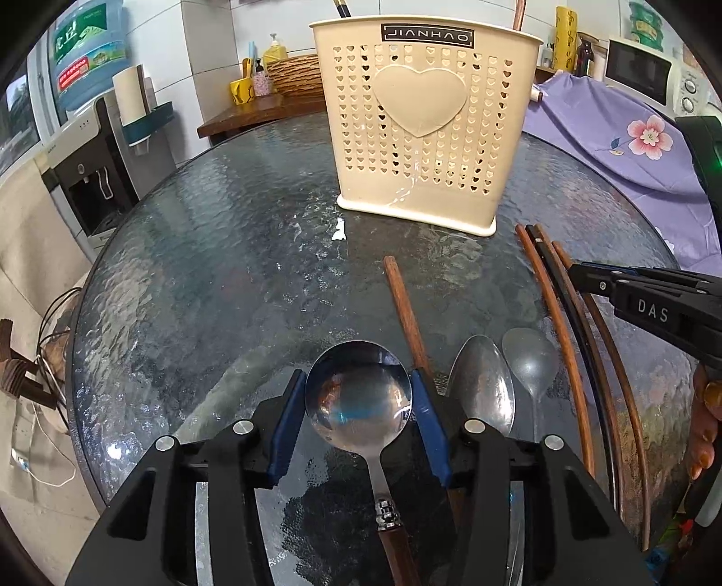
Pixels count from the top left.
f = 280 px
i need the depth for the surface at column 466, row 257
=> 183 mm
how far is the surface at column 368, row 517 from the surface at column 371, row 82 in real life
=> 231 mm
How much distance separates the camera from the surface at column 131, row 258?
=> 213 mm
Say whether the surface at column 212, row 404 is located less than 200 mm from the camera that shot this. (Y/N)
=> Y
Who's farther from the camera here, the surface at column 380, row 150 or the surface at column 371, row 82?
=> the surface at column 380, row 150
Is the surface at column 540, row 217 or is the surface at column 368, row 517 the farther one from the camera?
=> the surface at column 540, row 217
